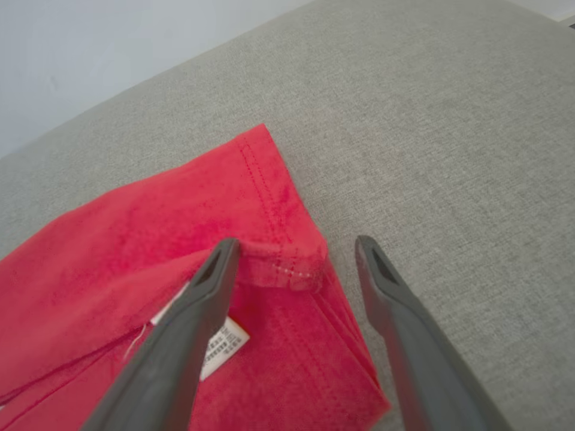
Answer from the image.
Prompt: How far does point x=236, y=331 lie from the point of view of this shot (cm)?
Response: Roughly 11.8 cm

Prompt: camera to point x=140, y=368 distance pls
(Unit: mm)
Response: Roughly 62 mm

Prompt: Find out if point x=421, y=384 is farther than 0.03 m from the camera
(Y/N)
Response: Y

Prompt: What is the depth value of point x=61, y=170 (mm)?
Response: Roughly 244 mm

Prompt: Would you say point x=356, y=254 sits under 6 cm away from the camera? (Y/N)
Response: N

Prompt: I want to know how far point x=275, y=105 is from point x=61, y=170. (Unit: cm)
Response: Roughly 17.9 cm

